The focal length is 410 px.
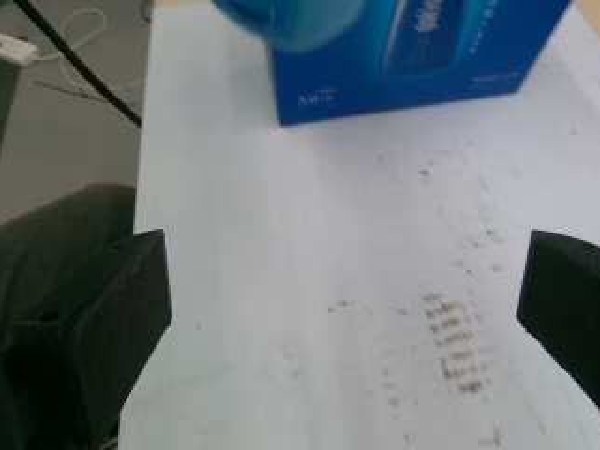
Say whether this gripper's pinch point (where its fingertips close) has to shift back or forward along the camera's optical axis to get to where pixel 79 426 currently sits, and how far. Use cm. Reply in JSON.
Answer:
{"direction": "back", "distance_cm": 5.0}

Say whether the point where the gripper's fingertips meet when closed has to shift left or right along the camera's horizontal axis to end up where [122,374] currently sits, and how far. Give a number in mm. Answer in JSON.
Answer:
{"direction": "left", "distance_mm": 42}

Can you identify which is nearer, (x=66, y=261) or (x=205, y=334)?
(x=205, y=334)

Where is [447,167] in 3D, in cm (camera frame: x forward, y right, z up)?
(36.8, 13.4, 5.2)

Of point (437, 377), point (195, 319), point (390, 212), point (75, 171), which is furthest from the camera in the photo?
point (75, 171)

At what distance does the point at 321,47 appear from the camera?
32.7 cm

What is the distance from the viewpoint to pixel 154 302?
0.089 meters

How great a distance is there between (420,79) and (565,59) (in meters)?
0.192

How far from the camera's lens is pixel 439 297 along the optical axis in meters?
0.308

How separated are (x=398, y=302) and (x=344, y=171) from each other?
0.422ft

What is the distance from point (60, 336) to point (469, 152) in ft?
1.247

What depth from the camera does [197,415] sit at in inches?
10.79

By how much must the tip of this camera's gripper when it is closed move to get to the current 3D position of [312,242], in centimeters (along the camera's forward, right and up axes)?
(22.3, 0.0, -0.8)

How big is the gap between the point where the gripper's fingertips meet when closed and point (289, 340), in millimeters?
201

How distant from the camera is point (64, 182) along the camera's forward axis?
1.255m

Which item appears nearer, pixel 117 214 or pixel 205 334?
pixel 205 334

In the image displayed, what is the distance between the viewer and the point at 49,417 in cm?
6.2

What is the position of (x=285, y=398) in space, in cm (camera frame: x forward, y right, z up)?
(27.7, -0.9, -11.8)

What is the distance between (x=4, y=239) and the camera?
0.424 metres

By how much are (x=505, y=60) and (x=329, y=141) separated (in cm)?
17.6

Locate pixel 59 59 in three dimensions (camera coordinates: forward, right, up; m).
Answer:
(1.538, -0.908, 0.627)

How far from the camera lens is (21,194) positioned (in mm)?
1241

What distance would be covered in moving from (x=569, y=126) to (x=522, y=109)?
46 millimetres

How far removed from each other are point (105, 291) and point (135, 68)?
158.0cm

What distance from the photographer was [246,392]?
0.280m

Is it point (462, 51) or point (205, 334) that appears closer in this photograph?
point (205, 334)

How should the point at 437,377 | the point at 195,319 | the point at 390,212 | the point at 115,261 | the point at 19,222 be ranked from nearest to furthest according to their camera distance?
the point at 115,261
the point at 437,377
the point at 195,319
the point at 390,212
the point at 19,222
